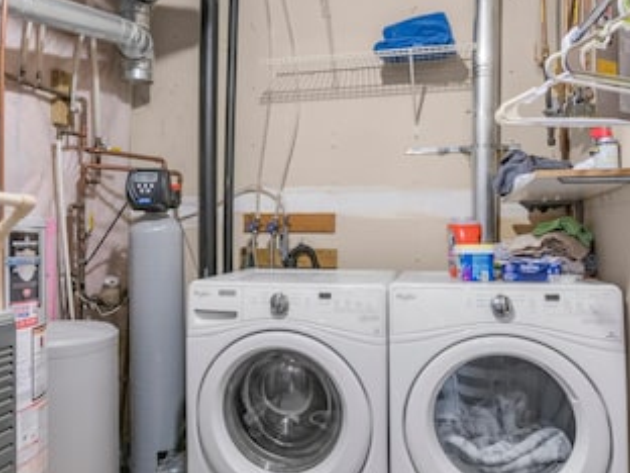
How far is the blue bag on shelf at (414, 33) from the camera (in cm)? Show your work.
Edge pixels: (372, 47), (453, 33)
Actual span ~ 35.3 cm
Span in pixels = sqrt((453 - 372)**2 + (47 - 33)**2) = 82 px
Focal length ~ 590 px
Depth = focal length * actual span / span in pixels = 590 * 35.3 / 82 = 254.0 cm
